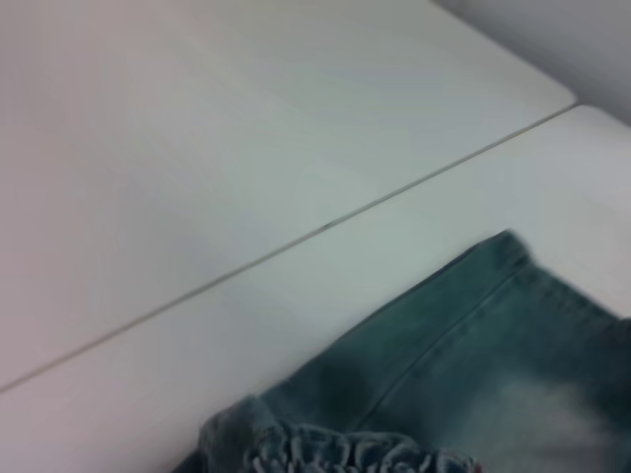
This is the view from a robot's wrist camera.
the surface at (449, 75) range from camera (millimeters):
769
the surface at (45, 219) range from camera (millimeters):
471
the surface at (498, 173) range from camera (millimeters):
640
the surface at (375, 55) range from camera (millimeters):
766
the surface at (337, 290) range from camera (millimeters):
480
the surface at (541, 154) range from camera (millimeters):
684
